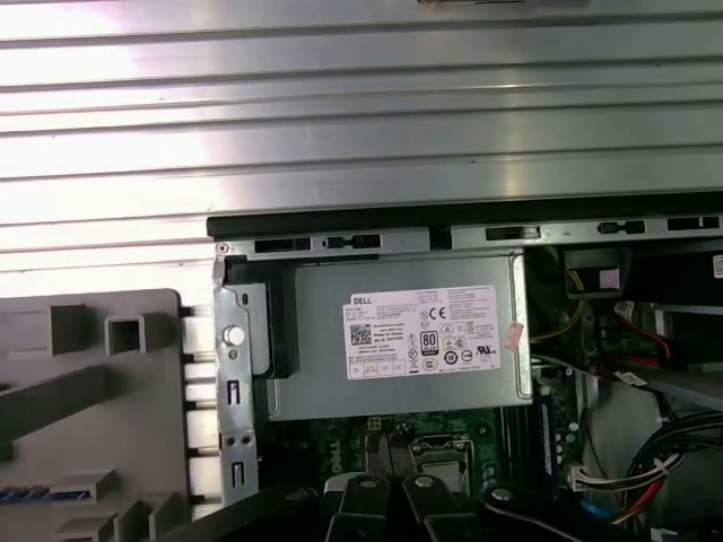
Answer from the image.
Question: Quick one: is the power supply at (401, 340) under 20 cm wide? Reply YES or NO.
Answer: YES.

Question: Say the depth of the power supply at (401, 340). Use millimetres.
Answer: Around 224 mm.

